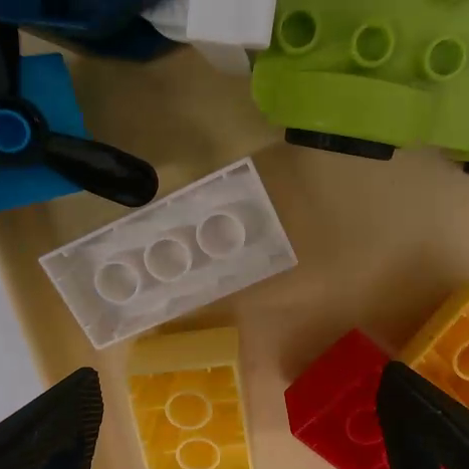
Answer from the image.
To bring the jaws onto the black propeller at <7, 131> vertically in the wrist view, the gripper should travel 2.2 in up.
To face the yellow brick at <192, 418> head-on, the hand should translate 0.5 in to the left and 1.0 in down.
In the eye-in-hand camera, the up/down gap between the gripper's aim and the red brick at <343, 397> is 0.6 in down.
The white brick at <169, 251> lies roughly 1.7 in from the fingertips.
The approach depth from the fingertips to the black propeller at <7, 131> is about 0.8 in.
The left/right gap between the gripper fingers and the red brick at <343, 397> measures 1.2 in to the right.
